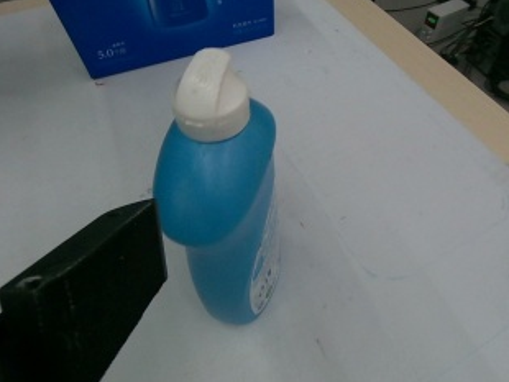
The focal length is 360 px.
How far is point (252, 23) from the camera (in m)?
0.477
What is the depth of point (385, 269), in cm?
30.4
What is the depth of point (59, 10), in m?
0.369
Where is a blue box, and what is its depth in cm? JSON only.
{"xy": [132, 30], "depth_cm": 41.3}
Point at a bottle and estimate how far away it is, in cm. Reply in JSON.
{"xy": [214, 169], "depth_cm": 15.1}
